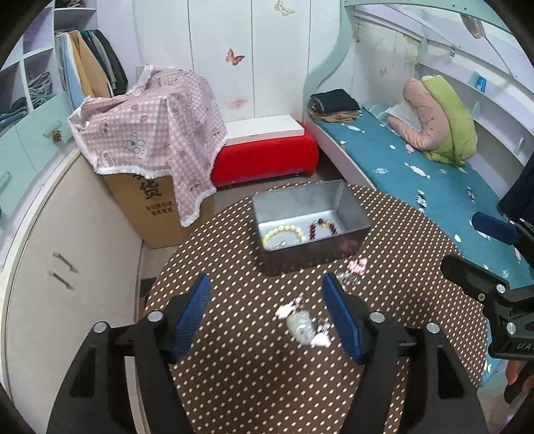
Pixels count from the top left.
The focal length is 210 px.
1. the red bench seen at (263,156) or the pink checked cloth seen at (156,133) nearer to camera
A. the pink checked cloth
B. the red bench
A
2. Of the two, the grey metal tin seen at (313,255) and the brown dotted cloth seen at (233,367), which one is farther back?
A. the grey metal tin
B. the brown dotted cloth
A
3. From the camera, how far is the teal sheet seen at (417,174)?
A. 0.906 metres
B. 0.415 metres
A
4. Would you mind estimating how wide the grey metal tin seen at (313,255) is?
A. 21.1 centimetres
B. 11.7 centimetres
B
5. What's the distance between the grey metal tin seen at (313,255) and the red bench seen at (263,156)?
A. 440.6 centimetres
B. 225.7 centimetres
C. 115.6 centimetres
C
